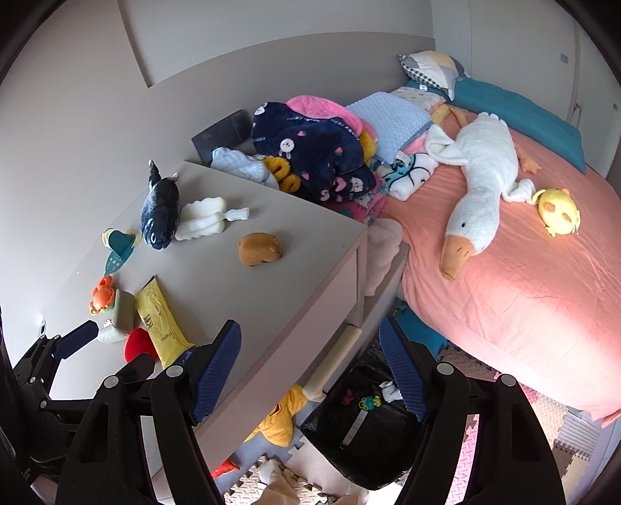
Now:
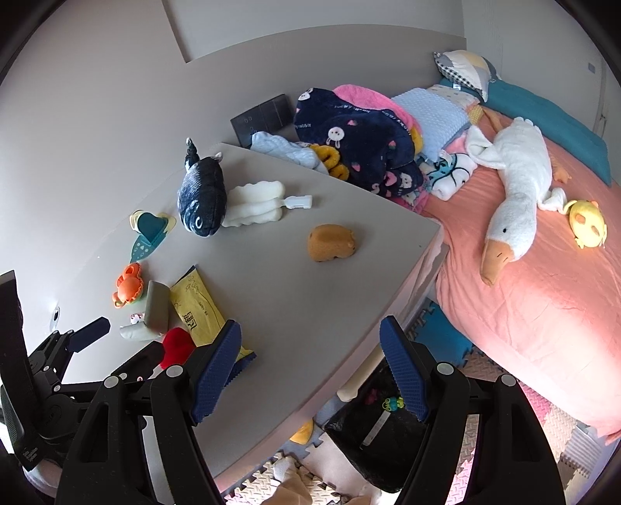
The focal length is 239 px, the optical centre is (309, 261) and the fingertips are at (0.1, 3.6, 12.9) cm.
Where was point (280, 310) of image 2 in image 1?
[218, 310]
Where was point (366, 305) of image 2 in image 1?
[289, 302]
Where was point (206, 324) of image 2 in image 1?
[160, 323]
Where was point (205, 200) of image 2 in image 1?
[158, 218]
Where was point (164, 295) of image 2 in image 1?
[130, 301]
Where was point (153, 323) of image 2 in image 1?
[121, 325]
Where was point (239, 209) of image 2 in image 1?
[189, 224]
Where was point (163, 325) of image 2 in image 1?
[130, 327]
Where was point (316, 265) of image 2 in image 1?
[249, 269]
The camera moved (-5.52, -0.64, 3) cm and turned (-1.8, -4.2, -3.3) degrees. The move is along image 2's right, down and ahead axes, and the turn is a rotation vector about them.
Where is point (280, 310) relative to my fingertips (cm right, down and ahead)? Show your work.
In image 1: (218, 310)
Lens distortion: too large to triangulate
Depth ≈ 21.6 cm
Right of the camera ≈ -2.7 cm
Down from the camera ≈ 4.6 cm
From the fingertips = (right, down, depth) − fingertips = (-2.7, 4.6, 21.6) − (0.1, 3.6, 12.9) = (-2.8, 1.0, 8.7) cm
Between the fingers? no
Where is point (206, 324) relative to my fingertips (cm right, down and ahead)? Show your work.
In image 1: (160, 323)
Lens distortion: too large to triangulate
Depth ≈ 20.0 cm
Right of the camera ≈ -9.5 cm
Down from the camera ≈ 5.8 cm
From the fingertips = (right, down, depth) − fingertips = (-9.5, 5.8, 20.0) − (0.1, 3.6, 12.9) = (-9.6, 2.2, 7.1) cm
Between the fingers? no
